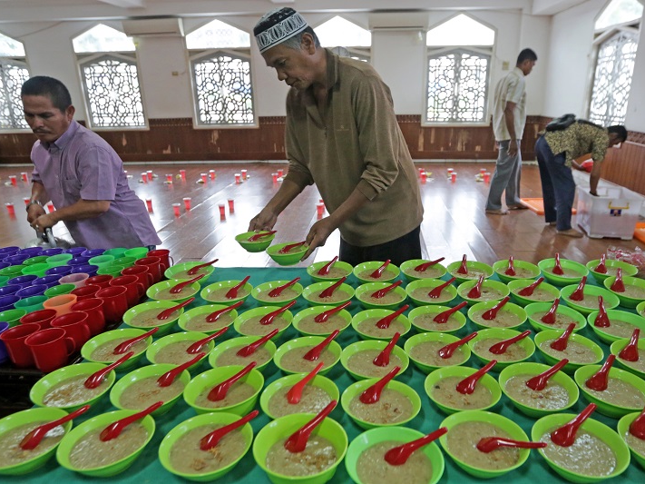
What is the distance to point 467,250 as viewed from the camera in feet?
11.4

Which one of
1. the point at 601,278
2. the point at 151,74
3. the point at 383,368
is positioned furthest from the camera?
the point at 151,74

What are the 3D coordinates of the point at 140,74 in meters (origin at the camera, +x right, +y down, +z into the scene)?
(-3.30, -3.03, 7.82)

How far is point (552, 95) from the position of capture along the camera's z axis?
6781mm

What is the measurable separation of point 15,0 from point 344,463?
30.6 ft

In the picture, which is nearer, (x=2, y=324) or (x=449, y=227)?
(x=2, y=324)

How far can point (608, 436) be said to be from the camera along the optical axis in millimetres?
763

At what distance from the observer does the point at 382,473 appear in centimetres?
72

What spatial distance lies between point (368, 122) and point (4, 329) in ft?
3.85

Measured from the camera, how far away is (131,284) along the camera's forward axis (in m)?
1.33

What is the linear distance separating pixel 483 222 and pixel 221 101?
5663 mm

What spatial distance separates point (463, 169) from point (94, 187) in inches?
247

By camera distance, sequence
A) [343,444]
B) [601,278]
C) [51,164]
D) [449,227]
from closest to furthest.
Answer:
[343,444] → [601,278] → [51,164] → [449,227]

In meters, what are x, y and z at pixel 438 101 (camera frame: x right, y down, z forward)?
(2.04, -2.47, 7.49)

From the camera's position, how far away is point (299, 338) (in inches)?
42.3

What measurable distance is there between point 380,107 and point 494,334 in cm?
76

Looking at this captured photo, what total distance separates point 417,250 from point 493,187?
309cm

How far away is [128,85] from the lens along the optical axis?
26.2ft

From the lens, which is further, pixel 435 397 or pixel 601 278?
pixel 601 278

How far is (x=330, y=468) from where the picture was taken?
2.27ft

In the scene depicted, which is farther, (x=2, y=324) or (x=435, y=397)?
(x=2, y=324)

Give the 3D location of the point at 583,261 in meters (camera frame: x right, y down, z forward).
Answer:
(1.96, 0.15, 3.19)

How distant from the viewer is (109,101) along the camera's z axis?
26.6 ft
